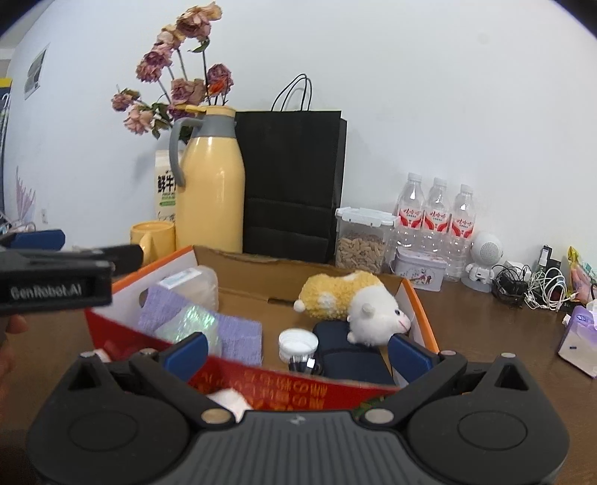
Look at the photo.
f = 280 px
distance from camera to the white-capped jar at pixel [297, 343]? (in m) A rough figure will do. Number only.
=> 0.27
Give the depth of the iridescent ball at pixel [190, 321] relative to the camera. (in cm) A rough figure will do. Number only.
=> 23
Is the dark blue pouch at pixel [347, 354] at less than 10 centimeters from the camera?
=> No
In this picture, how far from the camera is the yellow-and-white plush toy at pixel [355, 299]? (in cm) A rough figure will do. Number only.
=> 29
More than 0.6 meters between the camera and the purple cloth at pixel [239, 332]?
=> No
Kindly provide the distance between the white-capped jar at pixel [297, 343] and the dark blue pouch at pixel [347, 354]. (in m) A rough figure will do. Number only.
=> 0.05
